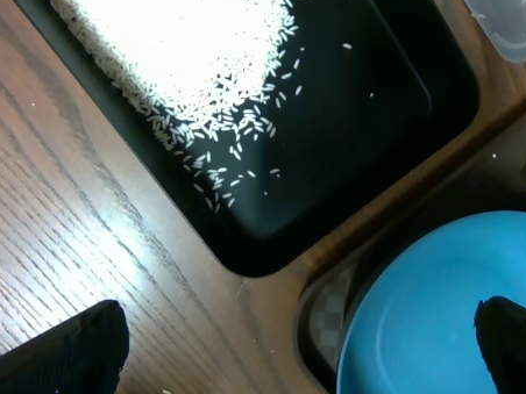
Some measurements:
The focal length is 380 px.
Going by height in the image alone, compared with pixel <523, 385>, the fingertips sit higher.
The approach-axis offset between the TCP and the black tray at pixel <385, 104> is 184 millimeters.
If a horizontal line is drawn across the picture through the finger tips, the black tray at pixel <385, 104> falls above it.
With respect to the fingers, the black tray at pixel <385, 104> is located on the right.
